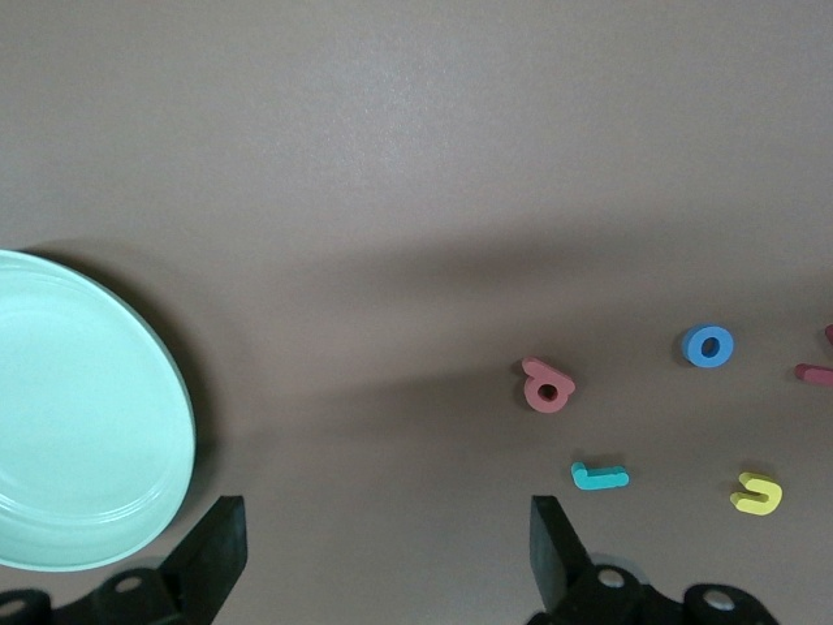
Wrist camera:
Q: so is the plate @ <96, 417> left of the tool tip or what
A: Yep
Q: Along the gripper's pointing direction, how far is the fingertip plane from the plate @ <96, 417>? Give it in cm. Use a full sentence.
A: Depth-wise, along the approach, the plate @ <96, 417> lies in front of the fingers by 13.5 cm.
